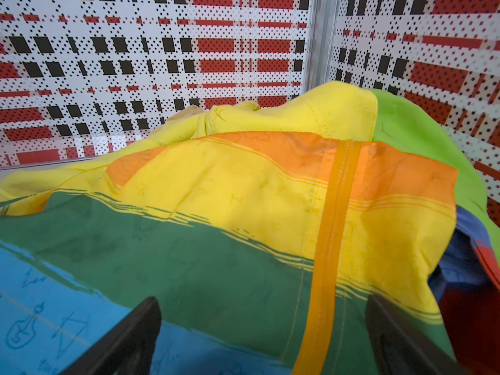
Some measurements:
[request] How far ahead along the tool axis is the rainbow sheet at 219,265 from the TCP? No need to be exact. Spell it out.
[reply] Three centimetres.
